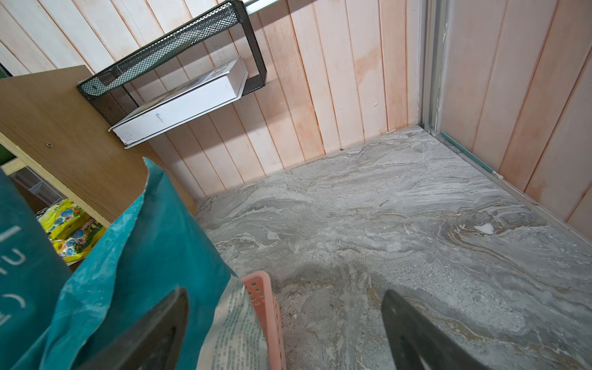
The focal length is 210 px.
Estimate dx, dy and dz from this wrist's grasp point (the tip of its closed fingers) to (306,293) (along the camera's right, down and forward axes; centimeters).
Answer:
(3.6, 11.8, 24.3)

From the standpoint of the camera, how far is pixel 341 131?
58.1cm

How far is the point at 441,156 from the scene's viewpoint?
1.472ft

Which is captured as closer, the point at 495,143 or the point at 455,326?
the point at 455,326

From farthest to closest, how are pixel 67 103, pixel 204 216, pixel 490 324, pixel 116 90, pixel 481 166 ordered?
pixel 204 216 > pixel 116 90 > pixel 481 166 > pixel 67 103 > pixel 490 324

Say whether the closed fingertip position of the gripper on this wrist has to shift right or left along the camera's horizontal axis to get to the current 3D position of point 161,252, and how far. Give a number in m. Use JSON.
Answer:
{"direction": "left", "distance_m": 0.078}

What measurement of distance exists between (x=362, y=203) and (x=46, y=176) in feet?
1.646

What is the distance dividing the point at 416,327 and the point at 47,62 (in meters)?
0.831

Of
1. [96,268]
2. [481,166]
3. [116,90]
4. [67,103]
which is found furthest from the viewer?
[116,90]

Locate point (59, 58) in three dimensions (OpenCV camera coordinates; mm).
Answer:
(-550, -283, 504)

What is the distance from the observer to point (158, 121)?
15.33 inches

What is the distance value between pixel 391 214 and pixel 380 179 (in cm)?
9.7

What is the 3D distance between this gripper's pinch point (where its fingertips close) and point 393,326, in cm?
4.7

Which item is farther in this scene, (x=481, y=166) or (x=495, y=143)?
(x=481, y=166)

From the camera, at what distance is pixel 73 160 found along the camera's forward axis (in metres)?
0.305

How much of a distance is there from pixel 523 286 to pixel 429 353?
31.3cm

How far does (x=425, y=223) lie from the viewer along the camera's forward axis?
353mm

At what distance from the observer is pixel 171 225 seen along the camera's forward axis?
0.133m

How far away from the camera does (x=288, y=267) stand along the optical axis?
0.384m

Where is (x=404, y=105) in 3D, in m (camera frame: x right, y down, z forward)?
(0.320, -0.190, 0.548)

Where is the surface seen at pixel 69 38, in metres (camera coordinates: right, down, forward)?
(-0.503, -0.316, 0.483)

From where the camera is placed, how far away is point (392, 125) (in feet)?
1.891

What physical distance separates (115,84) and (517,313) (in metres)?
0.664

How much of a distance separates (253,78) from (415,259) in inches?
16.14

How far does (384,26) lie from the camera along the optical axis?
0.456 meters

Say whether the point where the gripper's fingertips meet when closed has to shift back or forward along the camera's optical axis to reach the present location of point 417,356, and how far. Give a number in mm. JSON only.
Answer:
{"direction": "back", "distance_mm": 18}
